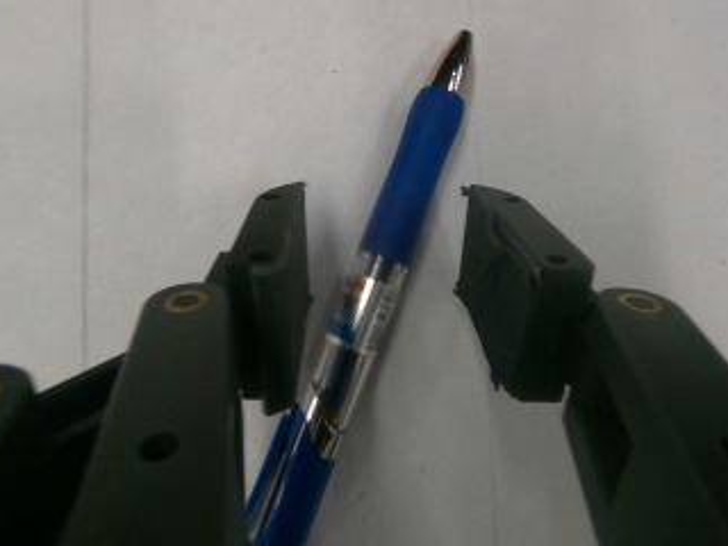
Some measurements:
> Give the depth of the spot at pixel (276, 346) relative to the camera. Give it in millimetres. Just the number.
78
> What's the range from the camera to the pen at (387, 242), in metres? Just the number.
0.103
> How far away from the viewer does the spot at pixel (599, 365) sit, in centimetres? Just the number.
6.9
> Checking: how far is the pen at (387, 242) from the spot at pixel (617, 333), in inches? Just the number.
1.9
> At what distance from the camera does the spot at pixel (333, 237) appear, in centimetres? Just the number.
11.4
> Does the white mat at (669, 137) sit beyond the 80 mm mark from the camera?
yes
